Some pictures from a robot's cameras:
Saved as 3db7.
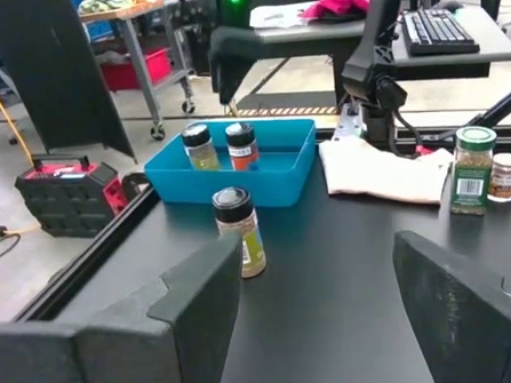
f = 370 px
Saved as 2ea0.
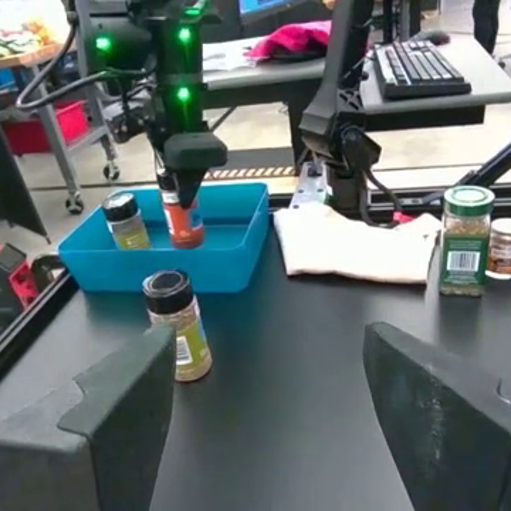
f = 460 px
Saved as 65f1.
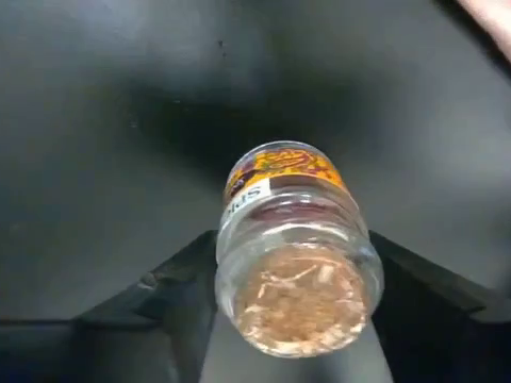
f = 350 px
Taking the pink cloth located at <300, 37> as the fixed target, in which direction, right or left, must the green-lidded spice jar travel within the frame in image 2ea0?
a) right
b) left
b
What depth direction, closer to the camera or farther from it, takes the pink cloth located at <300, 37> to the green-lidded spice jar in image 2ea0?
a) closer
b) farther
a
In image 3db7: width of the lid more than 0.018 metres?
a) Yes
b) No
a
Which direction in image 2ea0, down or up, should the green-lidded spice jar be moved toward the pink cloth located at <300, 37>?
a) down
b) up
b
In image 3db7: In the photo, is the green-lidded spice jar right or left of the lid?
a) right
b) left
a
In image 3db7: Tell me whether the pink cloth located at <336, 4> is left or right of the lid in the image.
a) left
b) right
b
